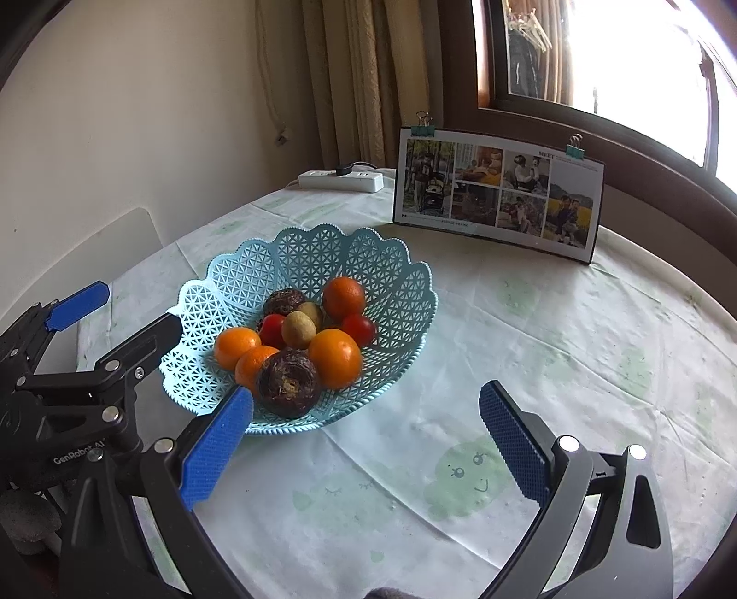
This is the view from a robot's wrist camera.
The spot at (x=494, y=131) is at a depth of 61 cm.
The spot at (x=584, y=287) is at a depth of 26 cm.
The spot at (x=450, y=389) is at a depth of 19 cm.
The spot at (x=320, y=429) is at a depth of 18 cm.
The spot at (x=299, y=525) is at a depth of 13 cm.
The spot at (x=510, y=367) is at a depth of 20 cm.
